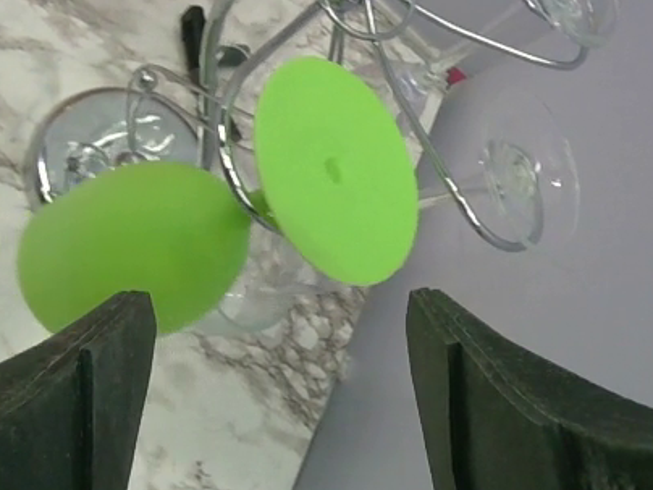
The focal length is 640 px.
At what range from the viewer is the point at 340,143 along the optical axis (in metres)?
0.202

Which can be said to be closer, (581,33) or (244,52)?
(581,33)

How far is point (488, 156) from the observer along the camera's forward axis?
254 mm

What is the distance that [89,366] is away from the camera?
10.4cm

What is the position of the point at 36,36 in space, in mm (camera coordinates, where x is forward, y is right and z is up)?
(490, -231, 166)

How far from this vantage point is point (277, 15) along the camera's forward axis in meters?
0.633

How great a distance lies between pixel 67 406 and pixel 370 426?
48.5 cm

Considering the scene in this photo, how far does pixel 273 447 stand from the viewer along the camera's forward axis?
54.9 cm

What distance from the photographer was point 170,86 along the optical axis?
551 millimetres

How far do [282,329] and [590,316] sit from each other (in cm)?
25.8

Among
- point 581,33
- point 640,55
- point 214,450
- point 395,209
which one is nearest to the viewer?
point 395,209

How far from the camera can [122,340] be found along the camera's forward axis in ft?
0.397

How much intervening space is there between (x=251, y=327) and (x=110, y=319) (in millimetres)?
438

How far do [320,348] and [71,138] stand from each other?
0.285 metres

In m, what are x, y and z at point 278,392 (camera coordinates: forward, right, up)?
(0.561, -0.042, -0.128)

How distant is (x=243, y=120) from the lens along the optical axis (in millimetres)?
581

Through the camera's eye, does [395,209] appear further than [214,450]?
No

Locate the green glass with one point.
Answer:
(133, 246)
